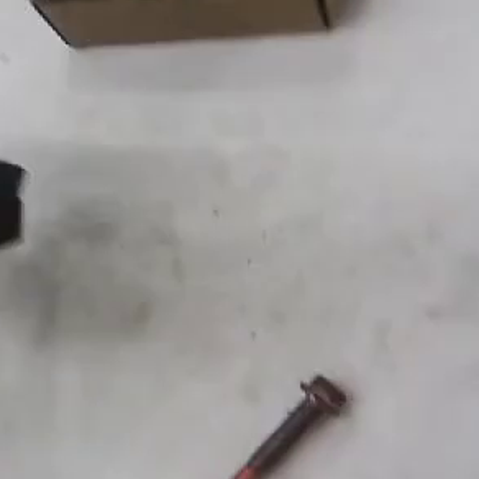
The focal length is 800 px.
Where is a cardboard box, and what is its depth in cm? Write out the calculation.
Position in the image: (177, 12)
Edge pixels: (41, 18), (345, 18)
Span in the image = 345 - 41 = 304 px
Real span ≈ 15.9 cm
Distance = focal length × real span / span in the image = 800 × 15.9 / 304 = 41.8 cm
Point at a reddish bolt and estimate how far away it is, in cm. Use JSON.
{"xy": [274, 448], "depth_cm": 32.4}
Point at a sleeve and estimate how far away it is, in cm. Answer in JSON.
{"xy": [4, 202], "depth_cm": 34.9}
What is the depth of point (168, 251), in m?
0.39
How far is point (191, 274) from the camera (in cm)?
37.7
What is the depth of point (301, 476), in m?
0.33
